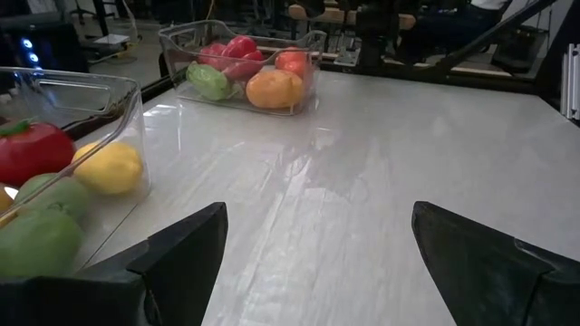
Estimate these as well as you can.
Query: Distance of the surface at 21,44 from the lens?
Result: 2.558 m.
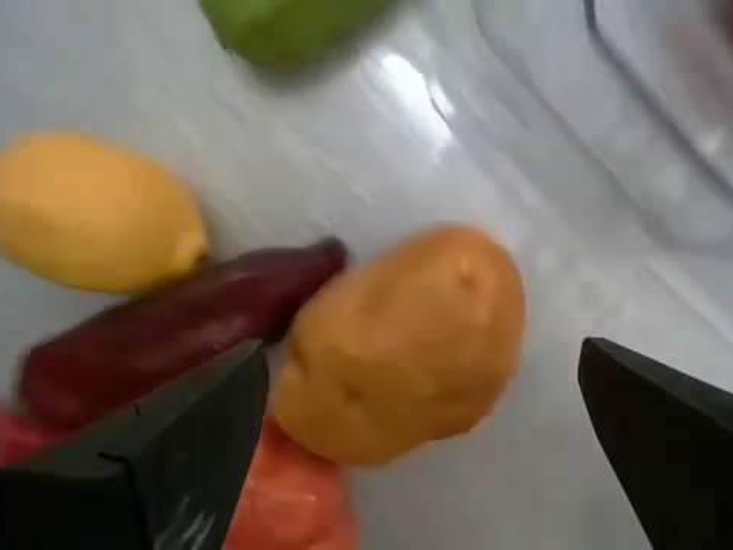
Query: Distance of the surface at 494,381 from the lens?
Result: 0.141 m.
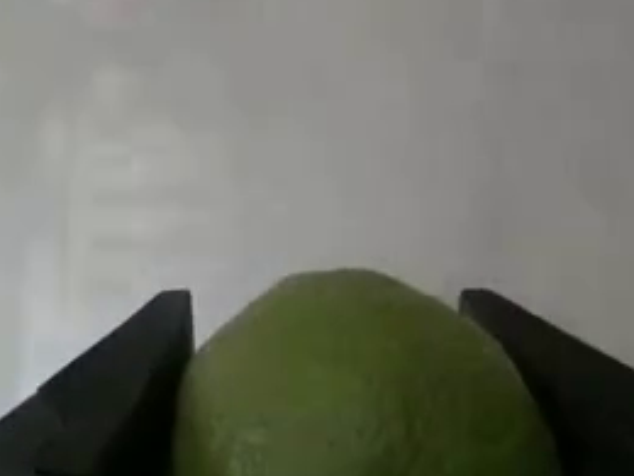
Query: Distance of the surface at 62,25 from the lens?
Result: 0.173 m.
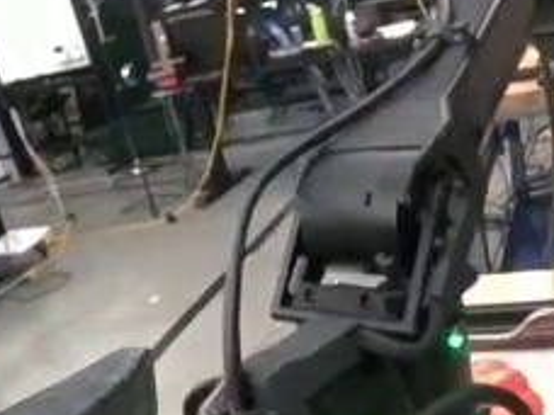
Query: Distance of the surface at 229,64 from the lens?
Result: 4.164 m.
